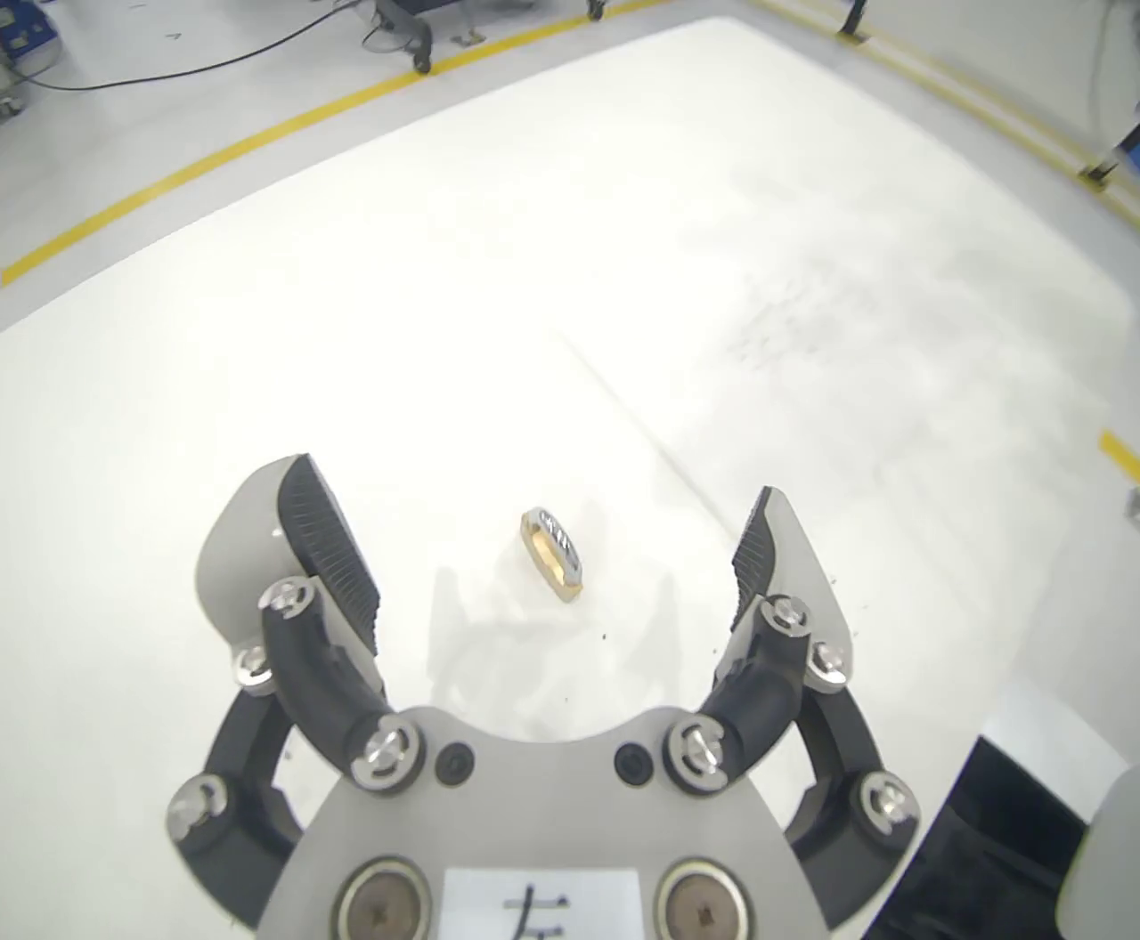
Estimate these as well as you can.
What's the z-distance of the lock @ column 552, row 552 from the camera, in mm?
Around 210 millimetres
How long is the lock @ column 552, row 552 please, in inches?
Around 2.0 inches
